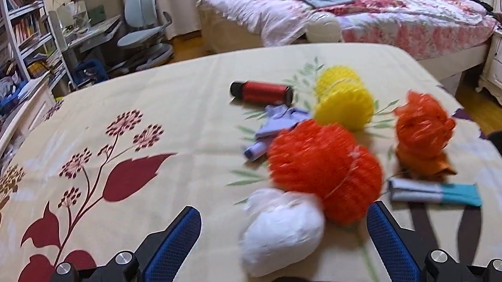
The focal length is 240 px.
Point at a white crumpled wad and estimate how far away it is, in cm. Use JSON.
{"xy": [281, 242], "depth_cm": 11.3}
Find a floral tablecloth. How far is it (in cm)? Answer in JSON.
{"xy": [122, 123], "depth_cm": 26.5}
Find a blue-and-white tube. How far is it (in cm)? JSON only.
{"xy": [435, 194], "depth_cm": 15.3}
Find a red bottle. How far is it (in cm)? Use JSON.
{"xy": [262, 92], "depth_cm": 25.0}
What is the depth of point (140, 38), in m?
1.741
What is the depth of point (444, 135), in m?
0.165
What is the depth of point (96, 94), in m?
0.347
